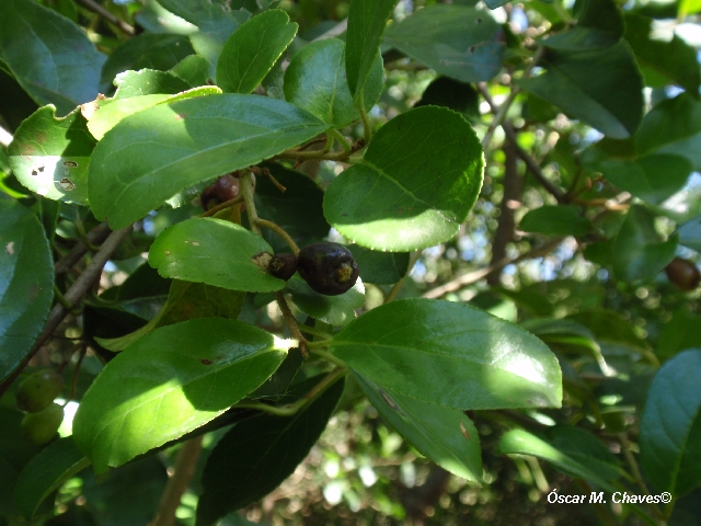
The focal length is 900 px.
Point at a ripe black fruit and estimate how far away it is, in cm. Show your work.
Pixel: (328, 267)
Endpoints: (298, 254), (356, 279)
Size in the image = √((356 - 298)² + (279 - 254)²) = 63 px
Actual size ≈ 1.1 cm
Distance from the camera = focal length · actual size / size in the image = 900 · 1.1 / 63 = 15.7 cm
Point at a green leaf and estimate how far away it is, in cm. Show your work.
Pixel: (187, 149)
Endpoints: (89, 189), (301, 110)
Size in the image = √((301 - 89)² + (189 - 110)²) = 226 px
Actual size ≈ 3.4 cm
Distance from the camera = focal length · actual size / size in the image = 900 · 3.4 / 226 = 13.5 cm
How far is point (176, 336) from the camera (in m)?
0.144
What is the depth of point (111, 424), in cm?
13.9
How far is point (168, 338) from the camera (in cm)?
14.4
